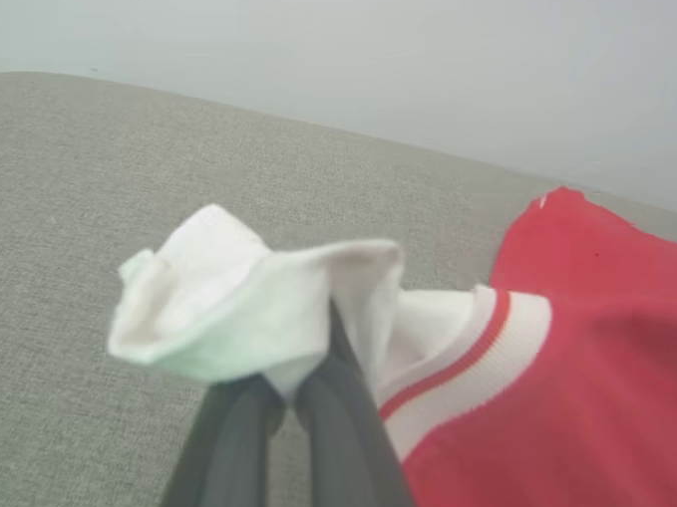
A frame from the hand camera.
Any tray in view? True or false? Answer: False
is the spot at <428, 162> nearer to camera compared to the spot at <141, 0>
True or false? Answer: True
